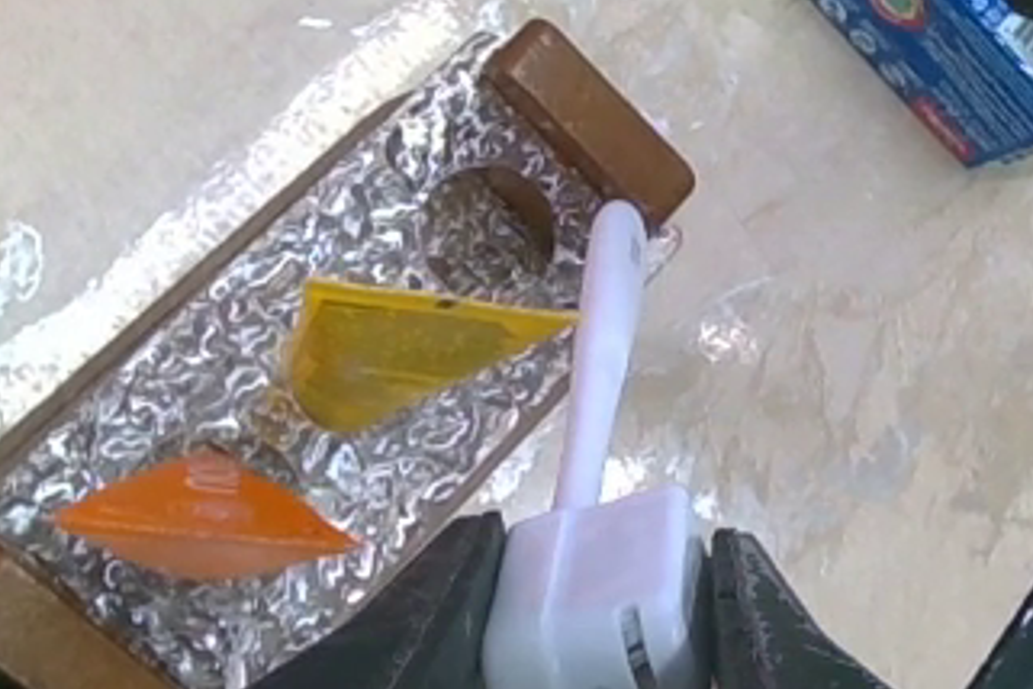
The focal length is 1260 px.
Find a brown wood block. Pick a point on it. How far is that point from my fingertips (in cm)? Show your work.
Where the fingertips would meet: at (604, 546), depth ≈ 14.8 cm
Brown wood block: at (535, 72), depth ≈ 30.8 cm
Ahead = object depth − fingertip depth = 30.8 − 14.8 = 16.0 cm
Right of the fingertips ≈ -2.6 cm
Down from the fingertips ≈ -9.0 cm
Distance = √(ahead² + right² + down²) = √(16.0² + (-2.6)² + (-9.0)²) = 18.5 cm
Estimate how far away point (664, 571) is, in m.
0.13
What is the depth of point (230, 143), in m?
0.38
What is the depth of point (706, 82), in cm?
44.6
